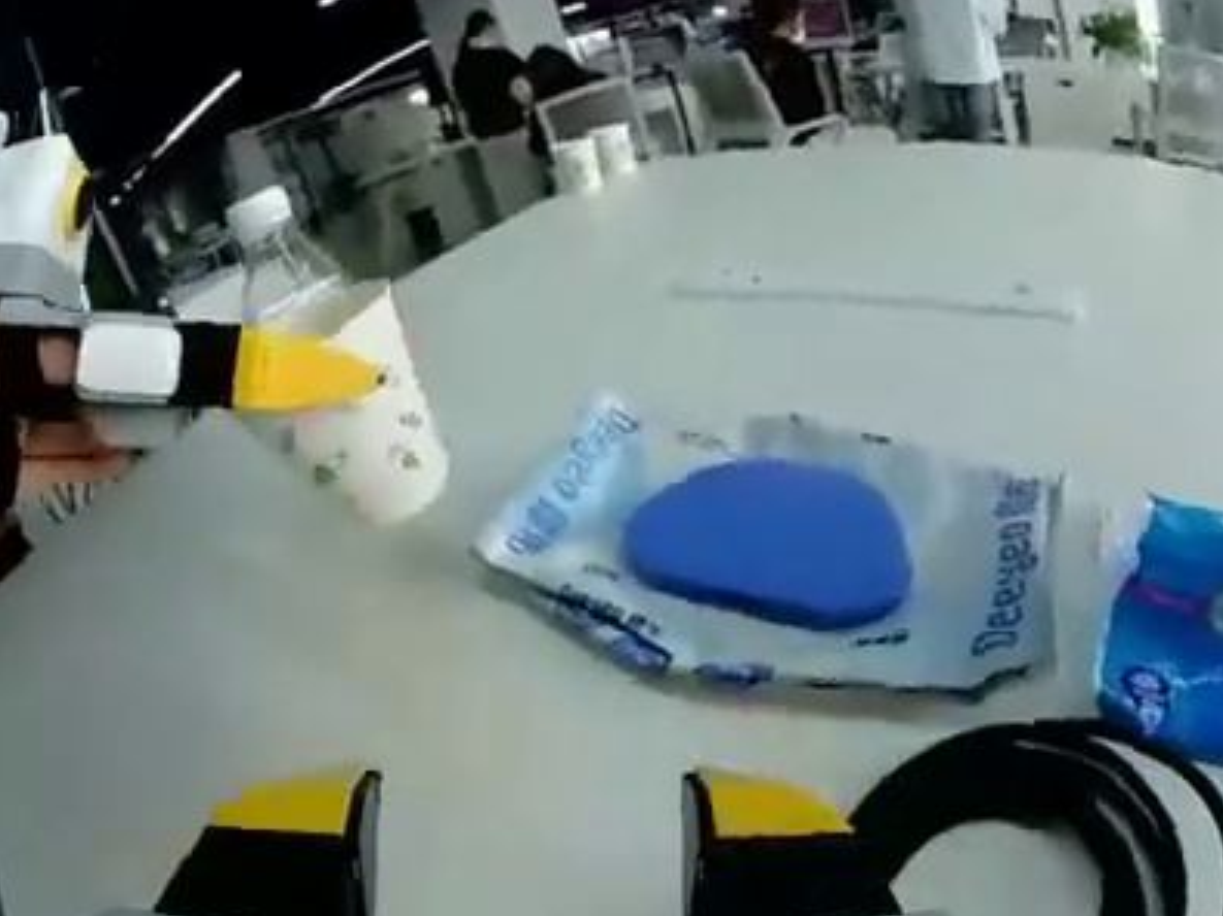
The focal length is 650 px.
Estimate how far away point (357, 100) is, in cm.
476.9
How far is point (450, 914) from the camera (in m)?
0.156
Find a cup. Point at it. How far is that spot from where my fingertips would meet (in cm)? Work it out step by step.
Where the fingertips would meet: at (576, 758), depth ≈ 12.8 cm
Cup: at (376, 450), depth ≈ 23.9 cm
Forward = object depth - fingertip depth = 23.9 - 12.8 = 11.1 cm
Right of the fingertips ≈ -6.6 cm
Down from the fingertips ≈ -7.1 cm
Total distance = √(forward² + right² + down²) = √(11.1² + (-6.6)² + (-7.1)²) = 14.7 cm
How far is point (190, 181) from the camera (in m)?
4.599
